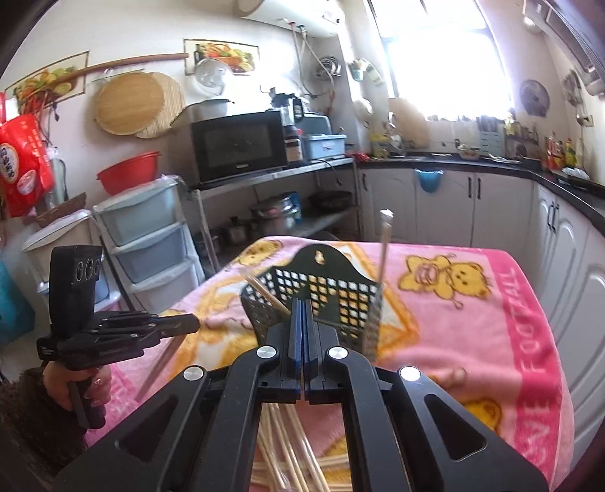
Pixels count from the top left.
Query: For this image, is the microwave seen at (238,148) less than 69in away from the camera? (yes/no)
Result: Yes
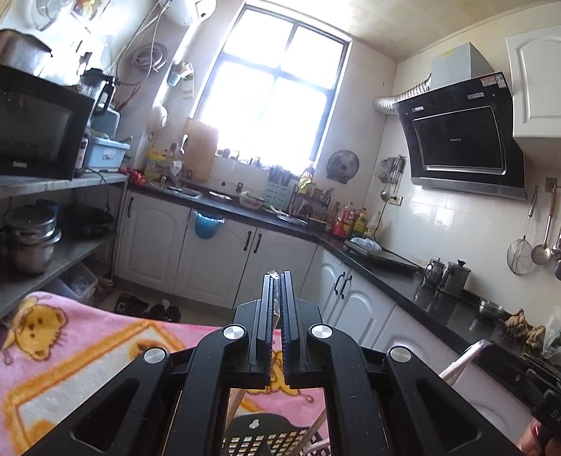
Query: For this image, is the surface at (113,167) less than 20in away from the camera? (yes/no)
Result: No
